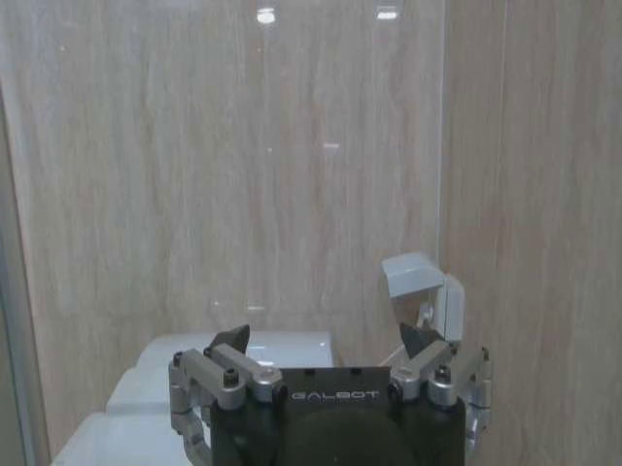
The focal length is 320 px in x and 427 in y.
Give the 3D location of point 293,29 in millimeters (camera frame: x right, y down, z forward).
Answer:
(-47, -363, 743)

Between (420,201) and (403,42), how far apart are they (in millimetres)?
286

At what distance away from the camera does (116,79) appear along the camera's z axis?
0.764 metres

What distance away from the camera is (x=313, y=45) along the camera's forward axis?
74.6cm

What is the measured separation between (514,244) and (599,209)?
0.150 metres

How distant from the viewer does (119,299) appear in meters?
0.828

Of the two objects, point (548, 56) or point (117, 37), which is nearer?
point (548, 56)

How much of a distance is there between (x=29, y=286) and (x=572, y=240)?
1165mm

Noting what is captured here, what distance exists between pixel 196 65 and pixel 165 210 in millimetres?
277

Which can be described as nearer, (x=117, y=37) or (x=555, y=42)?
(x=555, y=42)

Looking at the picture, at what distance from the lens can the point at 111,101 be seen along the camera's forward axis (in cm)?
76.9

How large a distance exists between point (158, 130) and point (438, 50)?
0.689 meters

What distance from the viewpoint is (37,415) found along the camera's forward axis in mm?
868

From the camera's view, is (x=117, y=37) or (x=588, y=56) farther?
(x=117, y=37)

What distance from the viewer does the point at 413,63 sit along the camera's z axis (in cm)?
74.9

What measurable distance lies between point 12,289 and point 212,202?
549mm

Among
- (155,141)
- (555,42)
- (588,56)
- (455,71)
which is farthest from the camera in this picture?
(155,141)

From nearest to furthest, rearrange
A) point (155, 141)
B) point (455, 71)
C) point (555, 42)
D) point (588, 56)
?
point (588, 56) → point (555, 42) → point (455, 71) → point (155, 141)

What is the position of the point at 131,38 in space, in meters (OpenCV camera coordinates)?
(-0.437, -0.354, 0.754)

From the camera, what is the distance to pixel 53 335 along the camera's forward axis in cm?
84.7

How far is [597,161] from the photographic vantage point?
341mm

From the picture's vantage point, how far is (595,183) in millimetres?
344

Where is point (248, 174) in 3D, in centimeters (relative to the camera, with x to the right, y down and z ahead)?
(-16.2, -11.3, 78.0)
